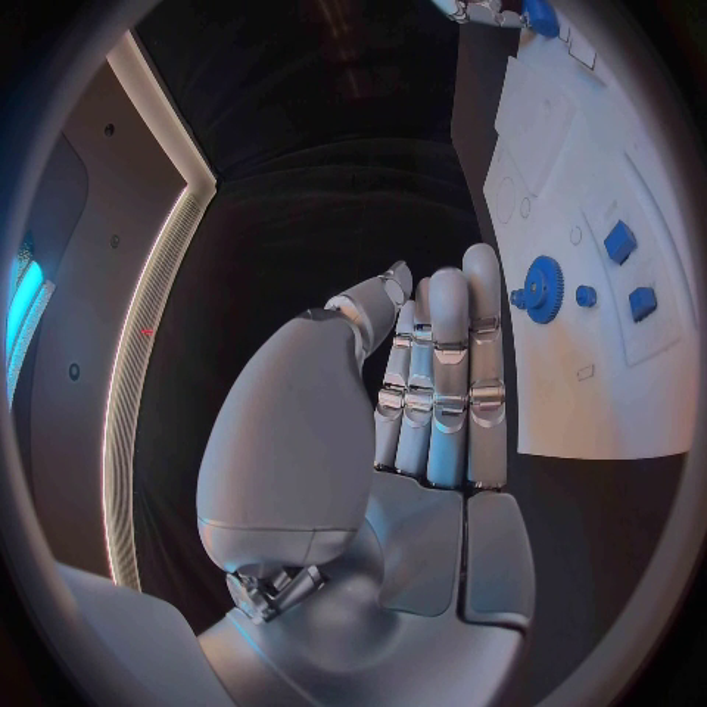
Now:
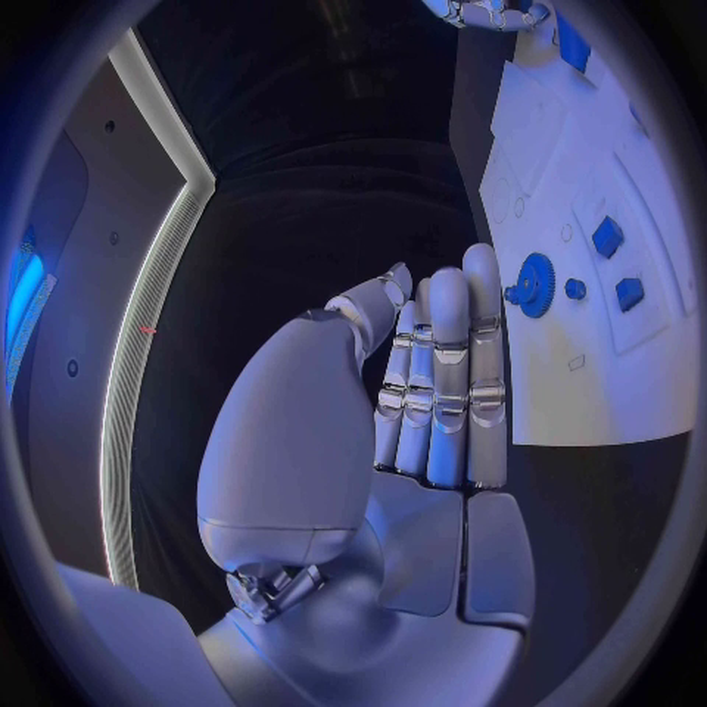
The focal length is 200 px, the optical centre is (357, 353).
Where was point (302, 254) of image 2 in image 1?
[303, 255]
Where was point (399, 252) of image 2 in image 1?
[402, 253]
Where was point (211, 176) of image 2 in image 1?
[211, 177]
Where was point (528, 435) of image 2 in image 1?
[534, 444]
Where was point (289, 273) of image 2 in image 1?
[290, 275]
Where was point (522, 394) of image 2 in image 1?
[528, 401]
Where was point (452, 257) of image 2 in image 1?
[453, 256]
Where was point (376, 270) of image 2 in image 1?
[377, 269]
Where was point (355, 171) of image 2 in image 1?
[356, 171]
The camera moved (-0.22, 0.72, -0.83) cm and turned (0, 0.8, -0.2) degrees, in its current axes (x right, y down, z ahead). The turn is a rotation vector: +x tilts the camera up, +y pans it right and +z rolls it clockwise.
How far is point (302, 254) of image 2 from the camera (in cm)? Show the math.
In image 1: (303, 255)
Lens distortion: too large to triangulate
Estimated depth ≈ 70.7 cm
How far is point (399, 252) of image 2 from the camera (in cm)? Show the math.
In image 1: (402, 253)
Lens distortion: too large to triangulate
Estimated depth ≈ 61.9 cm
